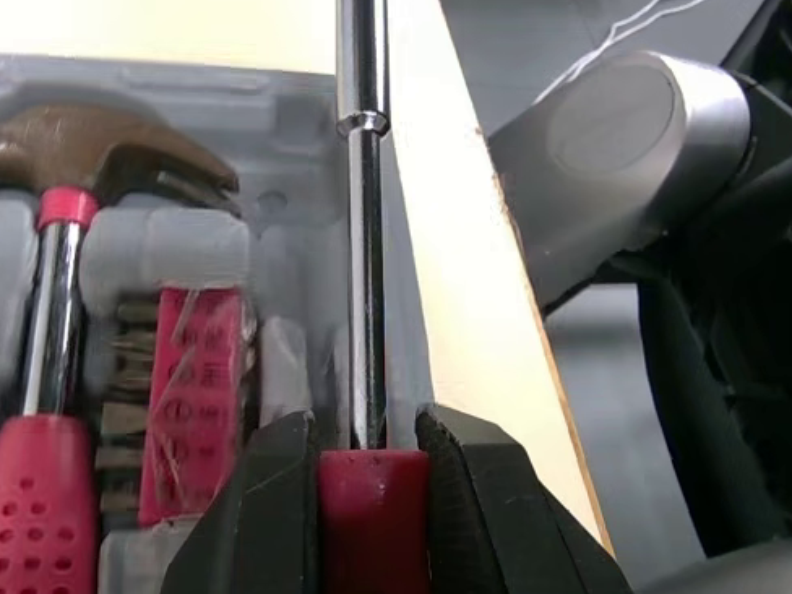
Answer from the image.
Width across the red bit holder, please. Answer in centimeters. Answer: 1.6 cm
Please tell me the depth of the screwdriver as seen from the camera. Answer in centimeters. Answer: 10.5 cm
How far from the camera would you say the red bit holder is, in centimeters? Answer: 12.1 cm
